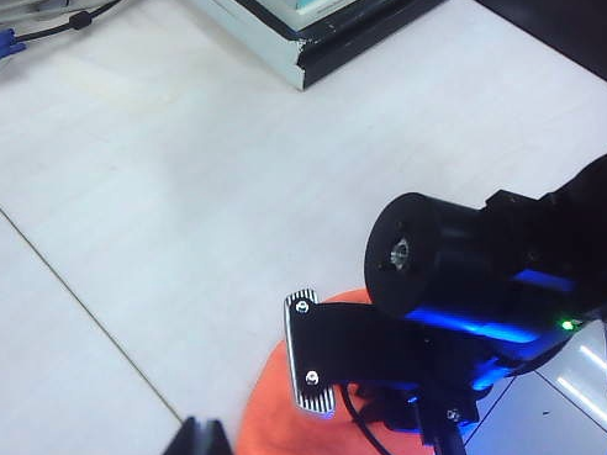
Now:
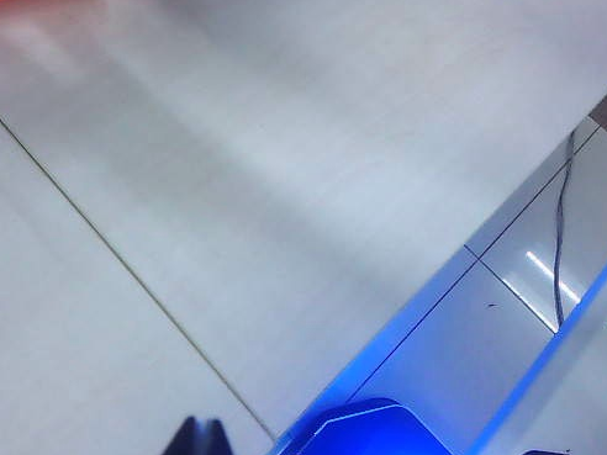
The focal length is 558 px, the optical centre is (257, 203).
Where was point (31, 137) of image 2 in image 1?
[77, 284]
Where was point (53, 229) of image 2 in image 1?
[98, 374]
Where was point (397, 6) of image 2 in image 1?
[409, 135]
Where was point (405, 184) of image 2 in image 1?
hidden
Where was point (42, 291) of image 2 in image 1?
[88, 438]
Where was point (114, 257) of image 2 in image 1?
[156, 398]
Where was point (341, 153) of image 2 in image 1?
hidden
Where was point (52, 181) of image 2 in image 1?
[97, 325]
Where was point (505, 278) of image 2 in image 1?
[558, 382]
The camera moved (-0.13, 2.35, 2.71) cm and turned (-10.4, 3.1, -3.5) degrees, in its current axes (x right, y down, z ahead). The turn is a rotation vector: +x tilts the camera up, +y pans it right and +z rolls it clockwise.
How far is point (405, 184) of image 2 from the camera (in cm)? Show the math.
Match in image 1: hidden, so can't triangulate
Estimated depth ≈ 48.0 cm
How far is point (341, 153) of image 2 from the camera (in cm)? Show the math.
Match in image 1: hidden, so can't triangulate
Estimated depth ≈ 48.1 cm
